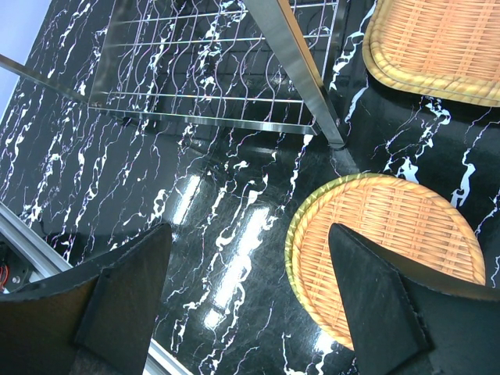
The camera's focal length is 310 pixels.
Prompt: Toward the tan woven plate at (427, 47), does the round woven plate at (401, 215) need to move up or down in the image?
A: up
B: down
Response: A

Prompt: From the camera's view, is the tan woven plate at (427, 47) positioned to the right of the gripper?
A: No
B: Yes
Response: B

Prompt: In this photo, is the round woven plate at (401, 215) on the right or the left side of the gripper?
A: right
B: left
Response: A

